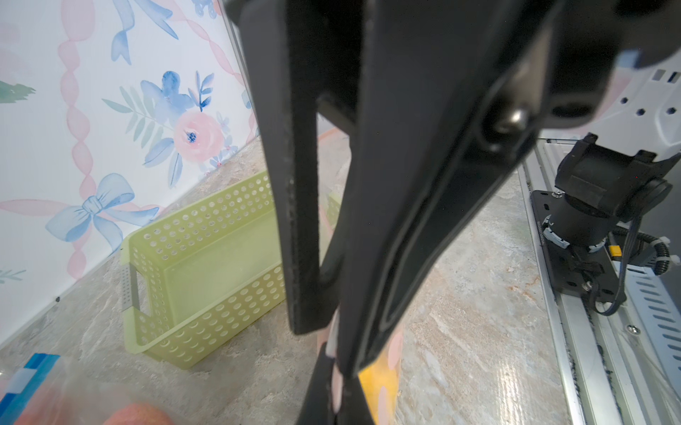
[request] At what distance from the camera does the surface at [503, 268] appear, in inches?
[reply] roughly 13.3 in
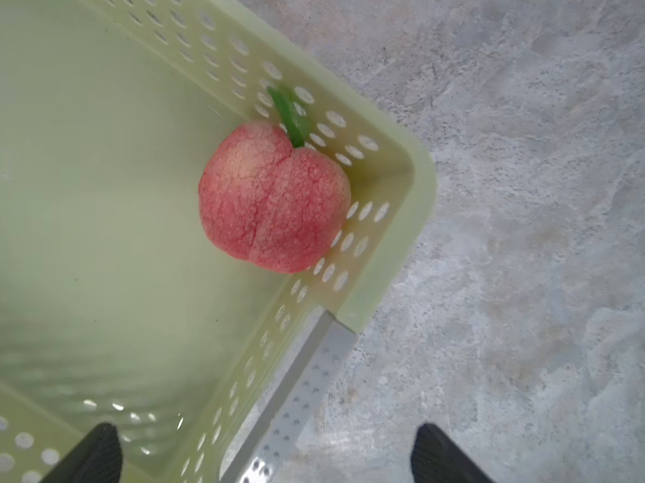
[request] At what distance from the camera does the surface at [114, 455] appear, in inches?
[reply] roughly 3.4 in
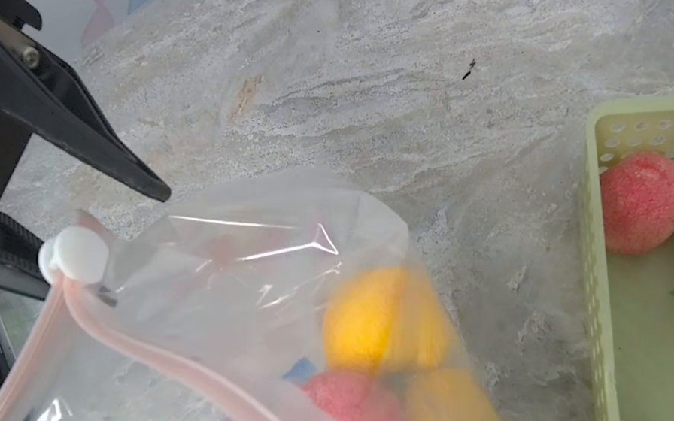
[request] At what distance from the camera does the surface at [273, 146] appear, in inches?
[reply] roughly 19.6 in
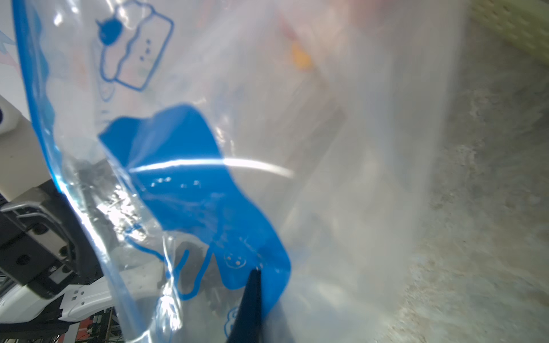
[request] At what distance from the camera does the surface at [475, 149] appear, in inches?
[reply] roughly 7.0 in
